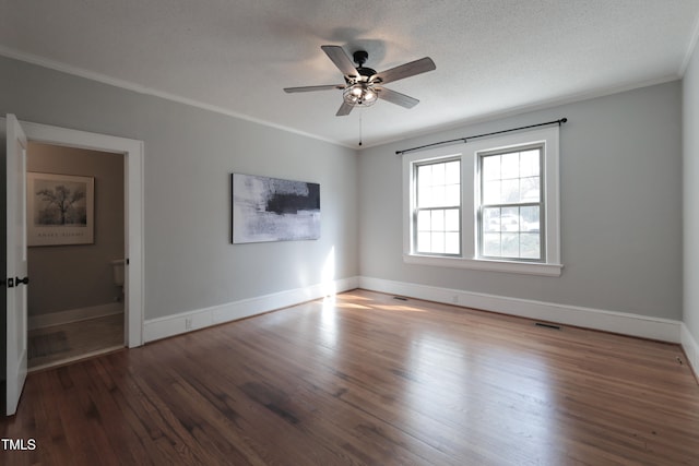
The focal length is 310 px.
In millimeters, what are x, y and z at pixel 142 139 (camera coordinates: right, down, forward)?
(-2202, -999, 3312)

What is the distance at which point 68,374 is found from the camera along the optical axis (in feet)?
8.66

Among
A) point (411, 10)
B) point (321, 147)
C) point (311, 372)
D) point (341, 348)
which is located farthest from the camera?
point (321, 147)

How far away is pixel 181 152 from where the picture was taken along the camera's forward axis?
3613 mm

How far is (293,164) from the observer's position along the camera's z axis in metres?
4.85

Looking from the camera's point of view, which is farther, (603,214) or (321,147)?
(321,147)

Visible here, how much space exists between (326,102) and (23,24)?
254 cm

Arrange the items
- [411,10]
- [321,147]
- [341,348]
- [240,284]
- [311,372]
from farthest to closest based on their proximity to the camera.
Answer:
1. [321,147]
2. [240,284]
3. [341,348]
4. [311,372]
5. [411,10]

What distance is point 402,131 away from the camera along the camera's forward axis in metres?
5.02

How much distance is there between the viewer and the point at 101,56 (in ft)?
8.80

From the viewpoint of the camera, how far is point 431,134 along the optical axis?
4992 millimetres

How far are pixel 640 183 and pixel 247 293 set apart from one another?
4.82 metres

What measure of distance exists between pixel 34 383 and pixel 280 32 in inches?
133

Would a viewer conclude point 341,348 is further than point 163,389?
Yes

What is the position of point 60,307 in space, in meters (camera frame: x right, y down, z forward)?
(-3.79, 0.97, 4.09)

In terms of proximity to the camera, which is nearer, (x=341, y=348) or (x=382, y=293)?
(x=341, y=348)

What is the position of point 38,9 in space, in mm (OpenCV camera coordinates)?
(-2090, -1506, 2094)

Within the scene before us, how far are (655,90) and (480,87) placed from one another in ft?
5.86

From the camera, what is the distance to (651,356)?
2916 millimetres

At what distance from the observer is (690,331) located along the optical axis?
2.78 m

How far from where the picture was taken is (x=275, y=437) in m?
1.87

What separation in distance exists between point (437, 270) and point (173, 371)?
376cm

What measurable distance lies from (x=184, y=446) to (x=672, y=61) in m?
4.96
